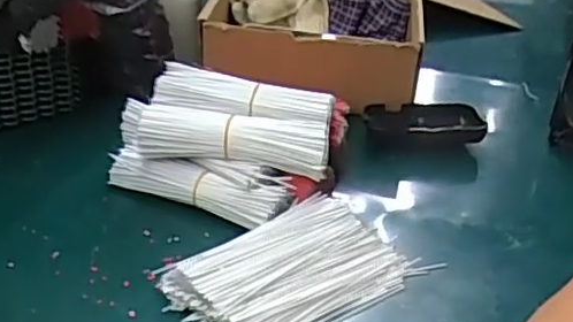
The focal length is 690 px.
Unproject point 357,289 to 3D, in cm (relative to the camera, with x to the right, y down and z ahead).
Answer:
(4.7, 8.6, 46.6)

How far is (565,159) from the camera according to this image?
662 mm

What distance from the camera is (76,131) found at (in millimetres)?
639

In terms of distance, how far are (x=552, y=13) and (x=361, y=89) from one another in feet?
1.532

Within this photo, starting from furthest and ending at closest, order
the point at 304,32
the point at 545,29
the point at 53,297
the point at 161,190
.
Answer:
the point at 545,29
the point at 304,32
the point at 161,190
the point at 53,297

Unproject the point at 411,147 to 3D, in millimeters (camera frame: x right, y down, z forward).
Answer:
(110, -12, 622)

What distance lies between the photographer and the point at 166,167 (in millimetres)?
544

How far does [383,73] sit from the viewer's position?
74.0 centimetres

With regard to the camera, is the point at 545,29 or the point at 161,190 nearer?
the point at 161,190

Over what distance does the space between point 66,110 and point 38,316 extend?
293 mm

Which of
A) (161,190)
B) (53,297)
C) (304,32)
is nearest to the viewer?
(53,297)

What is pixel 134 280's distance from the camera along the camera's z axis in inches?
18.33

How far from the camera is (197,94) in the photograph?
1.887ft

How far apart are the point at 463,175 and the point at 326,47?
18.1 centimetres

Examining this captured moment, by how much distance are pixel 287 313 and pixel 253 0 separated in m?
0.444

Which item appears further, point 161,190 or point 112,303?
point 161,190

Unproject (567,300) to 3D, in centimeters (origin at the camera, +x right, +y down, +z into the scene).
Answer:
(15.0, 7.5, 37.9)

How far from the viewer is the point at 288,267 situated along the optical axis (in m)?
0.464

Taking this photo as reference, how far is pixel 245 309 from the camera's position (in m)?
0.427

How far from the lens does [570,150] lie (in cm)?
66.1

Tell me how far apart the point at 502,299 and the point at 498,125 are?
28.0 centimetres

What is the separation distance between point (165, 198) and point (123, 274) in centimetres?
10.5

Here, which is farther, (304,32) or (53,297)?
(304,32)
